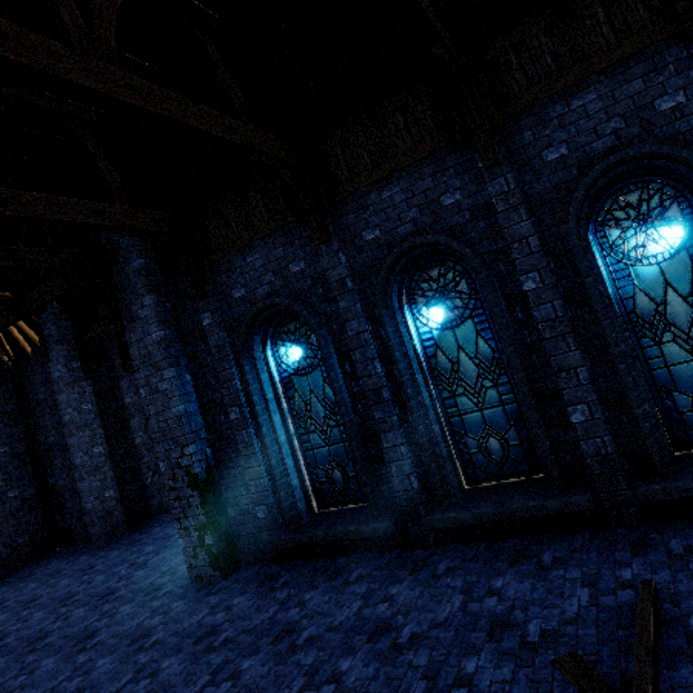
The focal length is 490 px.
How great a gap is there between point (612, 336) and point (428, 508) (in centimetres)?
383

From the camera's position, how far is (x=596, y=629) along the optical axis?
520cm

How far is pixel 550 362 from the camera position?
7057 mm

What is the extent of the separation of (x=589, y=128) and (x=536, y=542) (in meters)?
5.82

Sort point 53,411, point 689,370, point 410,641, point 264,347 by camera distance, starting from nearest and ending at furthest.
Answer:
point 410,641 < point 689,370 < point 264,347 < point 53,411

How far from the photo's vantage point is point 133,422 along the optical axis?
1841 centimetres

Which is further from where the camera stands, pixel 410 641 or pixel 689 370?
pixel 689 370

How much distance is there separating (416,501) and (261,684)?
10.9ft

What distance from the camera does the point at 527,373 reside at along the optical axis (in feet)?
23.6

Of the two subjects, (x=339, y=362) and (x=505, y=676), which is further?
(x=339, y=362)

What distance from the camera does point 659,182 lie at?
6.50 meters

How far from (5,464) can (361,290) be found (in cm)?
1598

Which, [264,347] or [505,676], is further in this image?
[264,347]

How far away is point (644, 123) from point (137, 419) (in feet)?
58.7

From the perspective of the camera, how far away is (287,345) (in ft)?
31.6

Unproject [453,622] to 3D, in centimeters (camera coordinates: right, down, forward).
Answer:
(125, 317, 610)

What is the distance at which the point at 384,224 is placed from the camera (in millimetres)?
7963

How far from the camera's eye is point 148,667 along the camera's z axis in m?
7.48

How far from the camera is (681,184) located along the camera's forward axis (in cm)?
636

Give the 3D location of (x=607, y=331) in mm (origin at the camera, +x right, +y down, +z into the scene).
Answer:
(3421, -219, 6464)

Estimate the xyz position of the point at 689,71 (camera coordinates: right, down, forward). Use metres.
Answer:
(4.30, -3.46, 5.85)

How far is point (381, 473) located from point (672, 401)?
4.46 metres

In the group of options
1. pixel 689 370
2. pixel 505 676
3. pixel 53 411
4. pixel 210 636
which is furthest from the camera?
pixel 53 411
